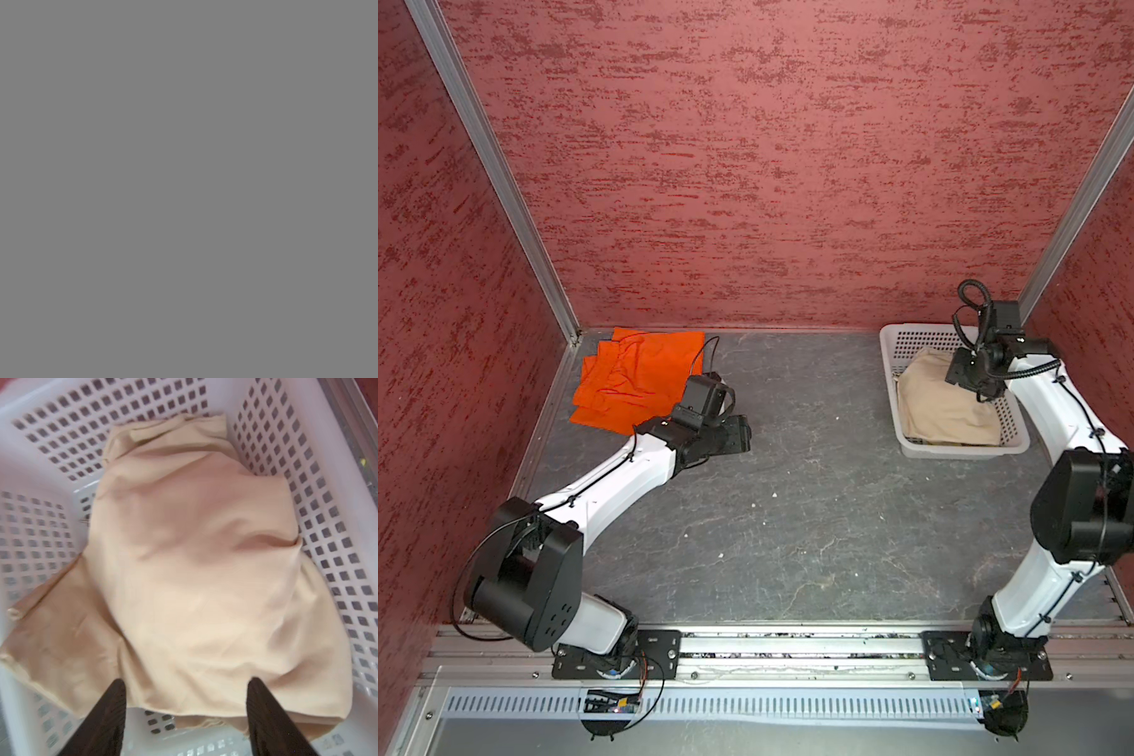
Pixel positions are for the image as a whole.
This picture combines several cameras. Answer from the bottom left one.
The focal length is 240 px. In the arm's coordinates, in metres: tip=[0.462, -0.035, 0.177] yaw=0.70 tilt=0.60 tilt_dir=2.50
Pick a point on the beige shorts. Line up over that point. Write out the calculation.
Beige shorts: pixel (196, 571)
Where the gripper would land: (199, 641)
Offset right in the image ≈ 0.000 m
Offset up in the image ≈ 0.050 m
Image right, in the arm's axes = (cos(yaw), sin(yaw)) = (cos(0.70), sin(0.70)) = (0.765, 0.644)
Image up, in the arm's axes = (-sin(yaw), cos(yaw)) = (-0.644, 0.765)
Move = offset right × image right + offset up × image up = 0.000 × (0.765, 0.644) + 0.050 × (-0.644, 0.765) = (-0.032, 0.038) m
New position = tip + move = (0.462, -0.035) + (-0.032, 0.038) = (0.430, 0.003) m
Length of the move = √((-0.032)² + 0.038²) = 0.050 m
Lined up to begin with (within 0.02 m)? 0.050 ≥ 0.02, so no
